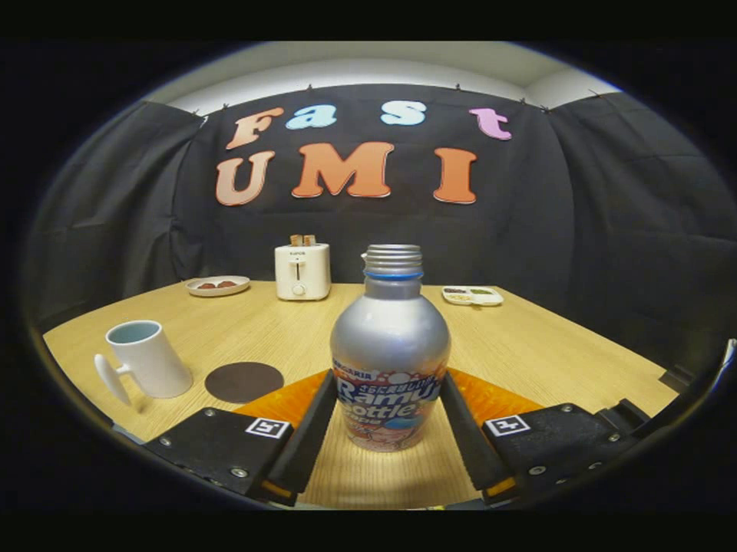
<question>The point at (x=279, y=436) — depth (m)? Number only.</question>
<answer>0.066</answer>
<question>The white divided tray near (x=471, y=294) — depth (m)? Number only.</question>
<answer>0.621</answer>
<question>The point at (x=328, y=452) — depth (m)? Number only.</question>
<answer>0.143</answer>
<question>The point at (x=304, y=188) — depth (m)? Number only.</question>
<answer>0.866</answer>
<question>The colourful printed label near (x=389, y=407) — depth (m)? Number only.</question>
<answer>0.119</answer>
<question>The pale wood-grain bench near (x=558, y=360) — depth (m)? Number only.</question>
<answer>0.262</answer>
